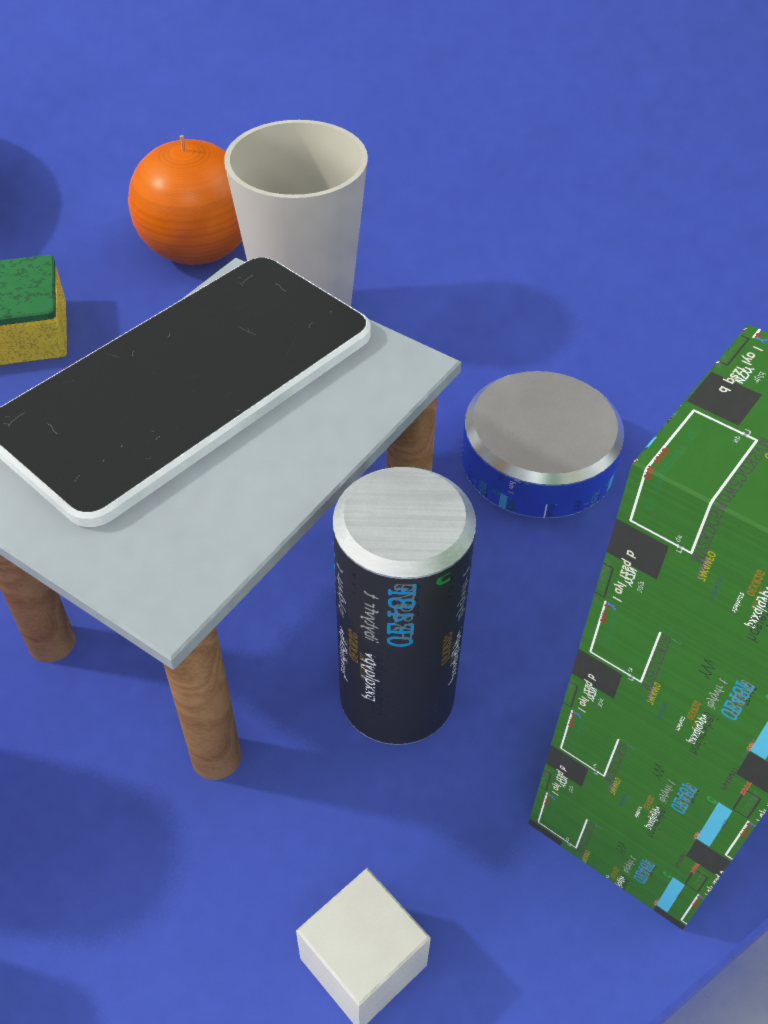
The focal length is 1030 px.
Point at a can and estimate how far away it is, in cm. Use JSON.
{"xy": [541, 444], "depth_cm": 54.0}
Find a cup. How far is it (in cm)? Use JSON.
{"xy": [301, 220], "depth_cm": 55.5}
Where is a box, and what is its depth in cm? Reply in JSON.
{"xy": [675, 657], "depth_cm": 30.8}
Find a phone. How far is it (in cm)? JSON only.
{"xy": [174, 389], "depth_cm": 43.1}
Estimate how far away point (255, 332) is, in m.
0.455
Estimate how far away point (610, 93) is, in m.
0.844
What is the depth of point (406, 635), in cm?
39.4
